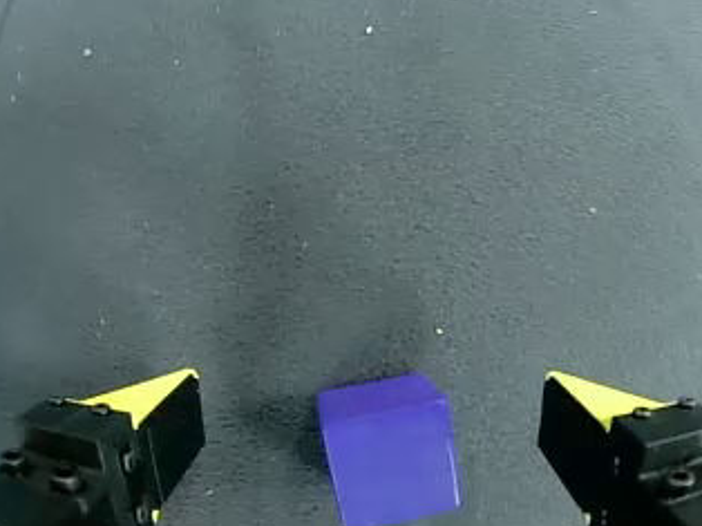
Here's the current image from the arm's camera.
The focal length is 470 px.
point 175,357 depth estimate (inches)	5.0
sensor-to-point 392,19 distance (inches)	5.3
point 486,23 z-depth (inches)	5.4
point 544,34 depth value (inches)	5.5
